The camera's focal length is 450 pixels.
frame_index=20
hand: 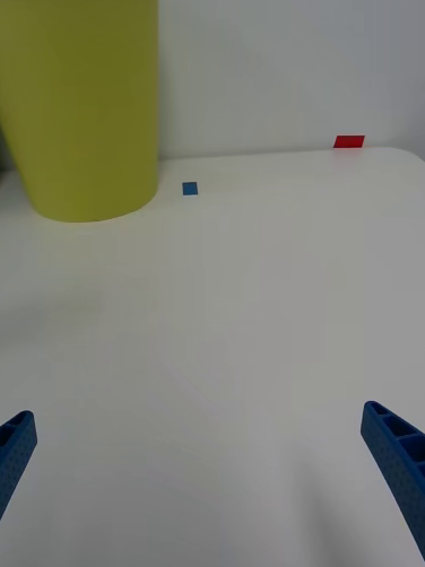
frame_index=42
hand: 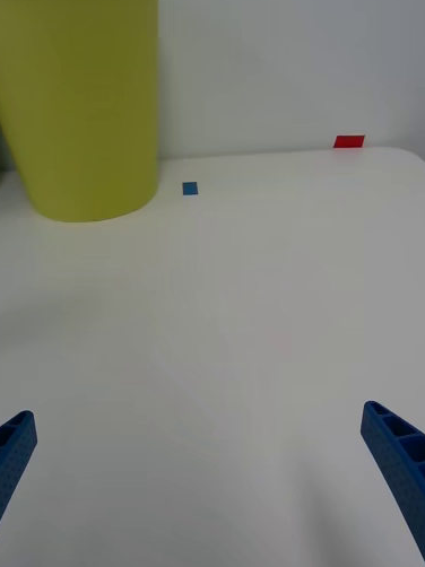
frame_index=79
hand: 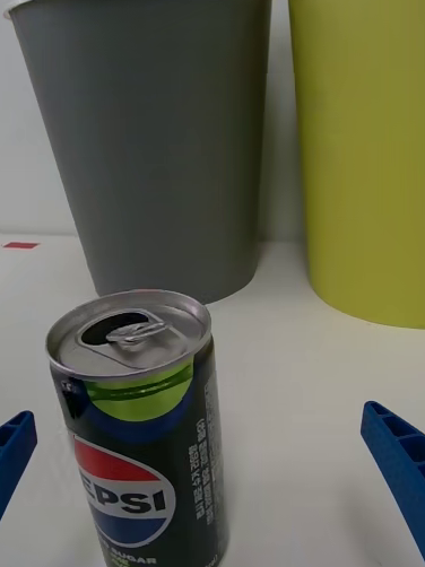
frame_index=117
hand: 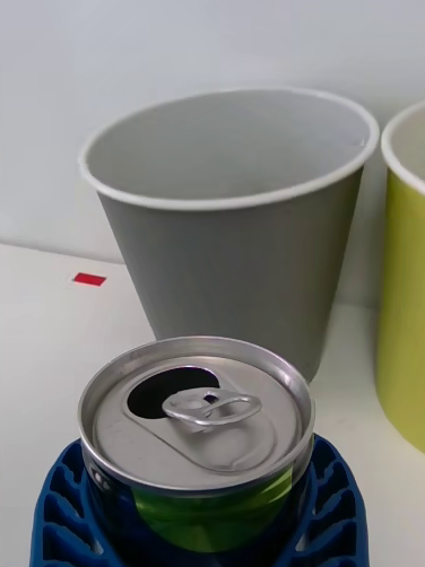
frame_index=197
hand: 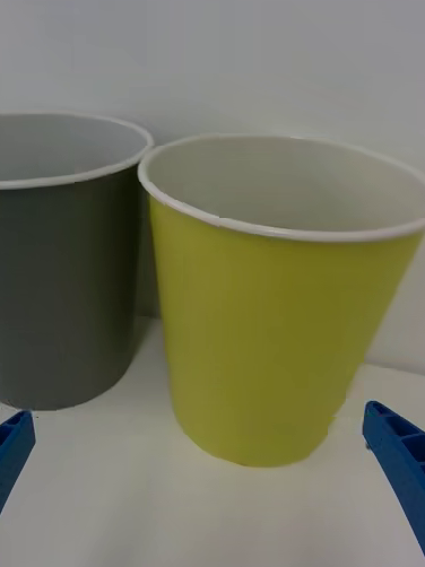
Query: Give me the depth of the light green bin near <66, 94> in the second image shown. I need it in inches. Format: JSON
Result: {"answer_in": 15.9}
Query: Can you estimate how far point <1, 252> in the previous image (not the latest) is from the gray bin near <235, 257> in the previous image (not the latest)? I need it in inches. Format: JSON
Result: {"answer_in": 20.4}
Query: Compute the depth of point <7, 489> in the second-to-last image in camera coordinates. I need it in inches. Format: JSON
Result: {"answer_in": 14.2}
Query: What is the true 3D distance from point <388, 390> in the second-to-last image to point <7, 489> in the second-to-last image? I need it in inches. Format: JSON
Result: {"answer_in": 13.0}
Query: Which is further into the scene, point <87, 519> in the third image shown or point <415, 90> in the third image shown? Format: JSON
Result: {"answer": "point <415, 90> in the third image shown"}
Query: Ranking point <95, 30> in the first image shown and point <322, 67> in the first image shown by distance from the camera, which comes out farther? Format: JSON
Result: {"answer": "point <322, 67> in the first image shown"}
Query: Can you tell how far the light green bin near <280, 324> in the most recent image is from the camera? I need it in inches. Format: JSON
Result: {"answer_in": 10.8}
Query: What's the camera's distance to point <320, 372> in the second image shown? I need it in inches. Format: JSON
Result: {"answer_in": 12.4}
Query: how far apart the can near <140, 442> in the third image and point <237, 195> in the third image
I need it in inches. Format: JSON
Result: {"answer_in": 10.2}
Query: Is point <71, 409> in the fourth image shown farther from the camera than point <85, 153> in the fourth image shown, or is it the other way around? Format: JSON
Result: {"answer": "point <71, 409> in the fourth image shown"}
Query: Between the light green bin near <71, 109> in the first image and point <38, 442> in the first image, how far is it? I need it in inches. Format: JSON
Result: {"answer_in": 11.9}
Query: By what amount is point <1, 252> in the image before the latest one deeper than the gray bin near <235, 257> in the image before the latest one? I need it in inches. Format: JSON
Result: {"answer_in": 15.5}
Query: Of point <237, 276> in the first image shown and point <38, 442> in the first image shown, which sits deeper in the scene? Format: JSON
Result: {"answer": "point <237, 276> in the first image shown"}
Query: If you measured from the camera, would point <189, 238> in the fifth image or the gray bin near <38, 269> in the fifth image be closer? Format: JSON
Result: {"answer": "point <189, 238> in the fifth image"}
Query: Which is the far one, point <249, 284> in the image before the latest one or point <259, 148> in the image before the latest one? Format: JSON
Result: {"answer": "point <259, 148> in the image before the latest one"}
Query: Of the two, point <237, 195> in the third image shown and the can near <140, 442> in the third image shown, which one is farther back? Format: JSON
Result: {"answer": "point <237, 195> in the third image shown"}
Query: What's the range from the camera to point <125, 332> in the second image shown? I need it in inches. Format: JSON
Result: {"answer_in": 13.8}
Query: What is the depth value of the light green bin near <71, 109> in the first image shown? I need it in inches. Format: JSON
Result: {"answer_in": 16.4}
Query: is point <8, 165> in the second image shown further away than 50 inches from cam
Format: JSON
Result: {"answer": false}
